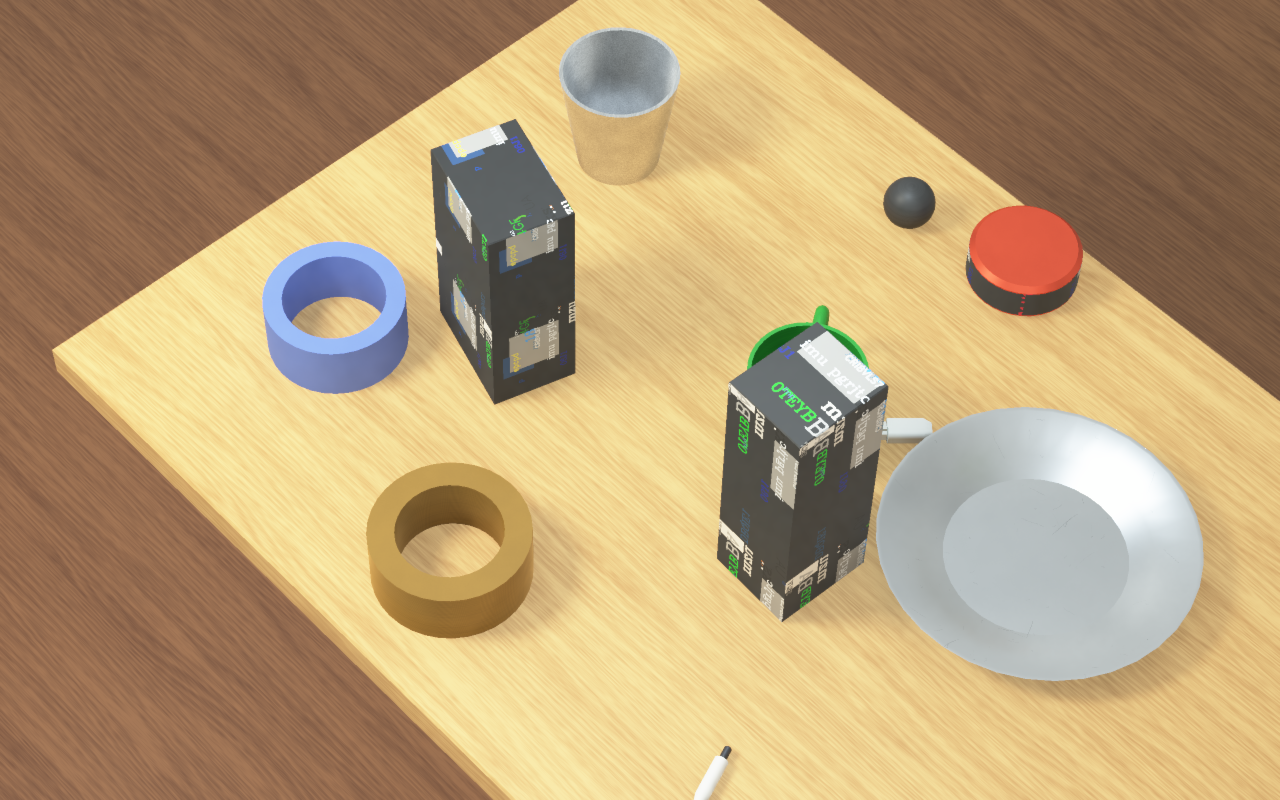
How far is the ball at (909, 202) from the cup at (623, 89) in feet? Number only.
0.8
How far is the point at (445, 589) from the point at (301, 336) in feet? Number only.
0.8
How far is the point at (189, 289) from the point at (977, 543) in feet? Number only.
2.0
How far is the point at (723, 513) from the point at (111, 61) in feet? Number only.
4.6
